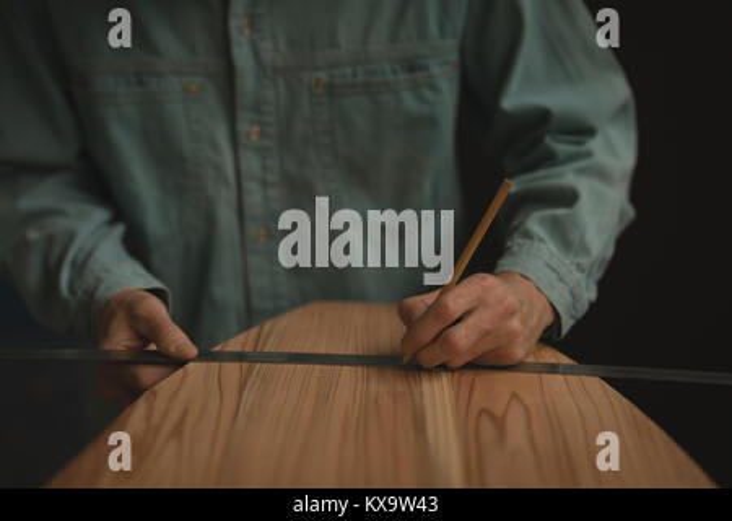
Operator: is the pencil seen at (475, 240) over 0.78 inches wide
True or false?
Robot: False
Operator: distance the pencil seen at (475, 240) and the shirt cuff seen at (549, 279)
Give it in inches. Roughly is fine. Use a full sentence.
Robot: From the pencil seen at (475, 240) to the shirt cuff seen at (549, 279) it is 6 inches.
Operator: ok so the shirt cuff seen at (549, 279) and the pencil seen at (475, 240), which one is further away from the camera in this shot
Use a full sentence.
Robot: Seen from the camera, of the shirt cuff seen at (549, 279) and the pencil seen at (475, 240) the further one is the shirt cuff.
